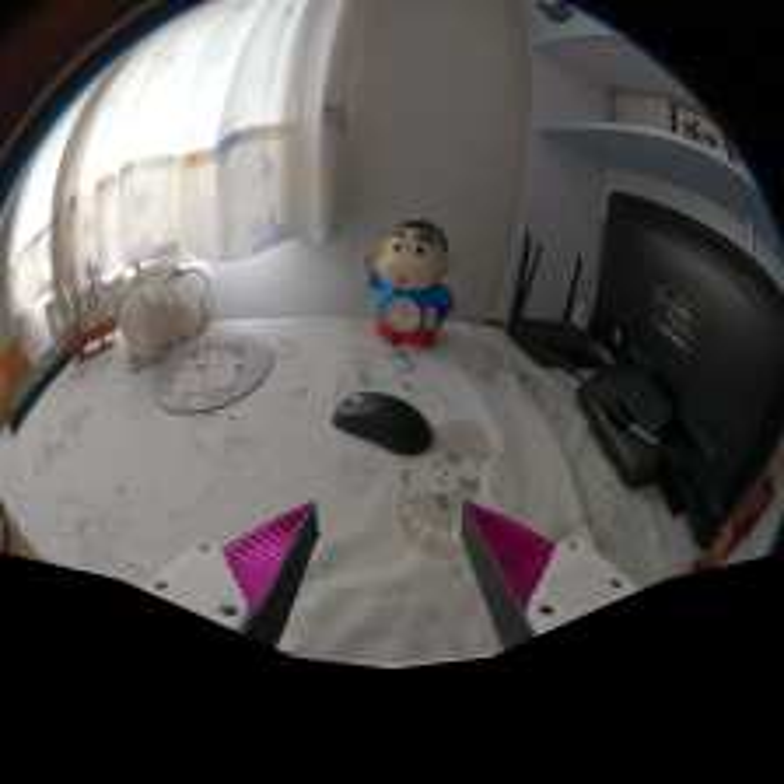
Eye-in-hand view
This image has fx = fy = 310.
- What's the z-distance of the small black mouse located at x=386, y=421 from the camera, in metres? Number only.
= 0.356
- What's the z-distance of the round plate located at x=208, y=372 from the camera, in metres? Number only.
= 0.435
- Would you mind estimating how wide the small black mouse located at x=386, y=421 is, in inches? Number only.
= 2.3
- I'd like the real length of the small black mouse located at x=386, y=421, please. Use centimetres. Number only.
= 12.0
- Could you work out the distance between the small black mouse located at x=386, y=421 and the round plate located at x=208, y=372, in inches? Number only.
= 12.2
